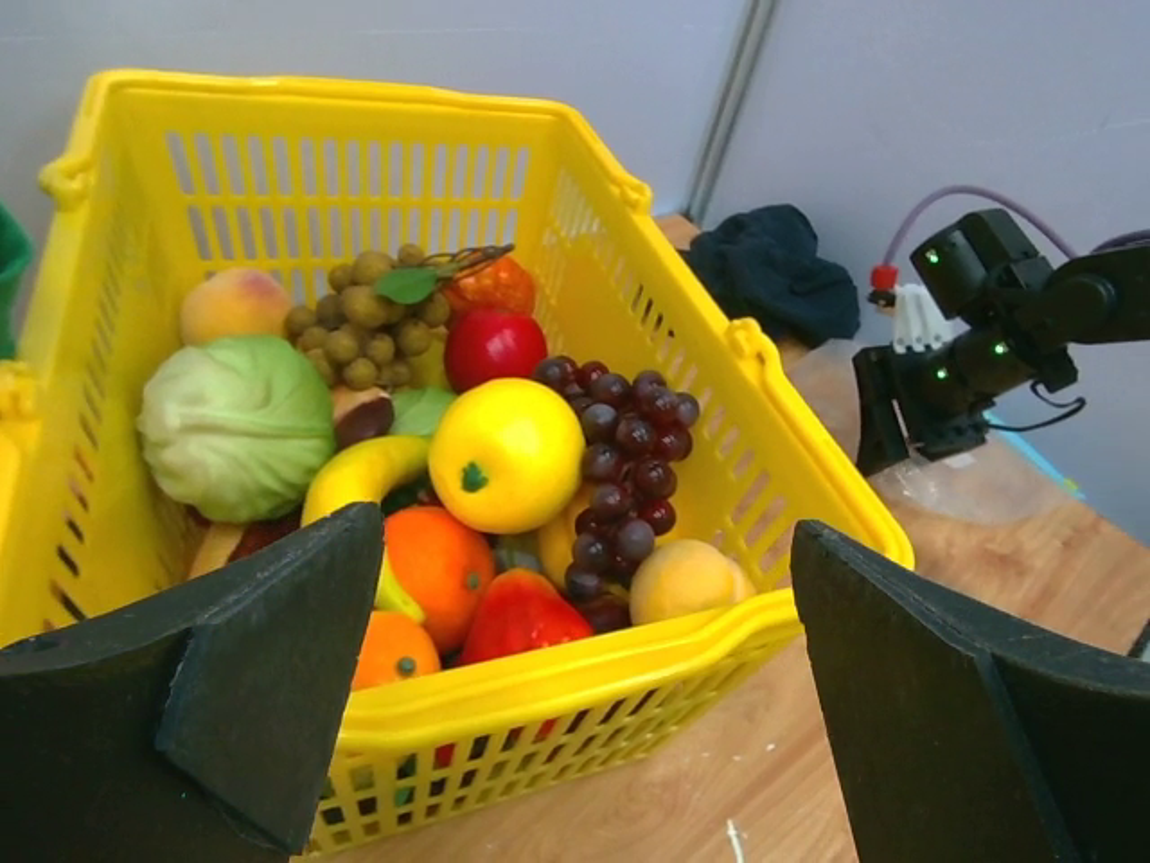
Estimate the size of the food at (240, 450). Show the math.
Physical size ≈ 9.3 cm
Edges: (221, 338), (252, 520)
Apparent size = √((252 − 221)² + (520 − 338)²) = 185 px
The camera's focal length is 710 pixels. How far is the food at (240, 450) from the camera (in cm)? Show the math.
Depth = focal length × physical size / apparent size = 710 × 9.3 / 185 = 35.7 cm
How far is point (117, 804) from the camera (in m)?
0.069
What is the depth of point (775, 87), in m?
0.882
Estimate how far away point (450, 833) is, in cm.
38.8
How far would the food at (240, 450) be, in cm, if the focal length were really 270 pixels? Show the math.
Depth = focal length × physical size / apparent size = 270 × 9.3 / 185 = 13.6 cm
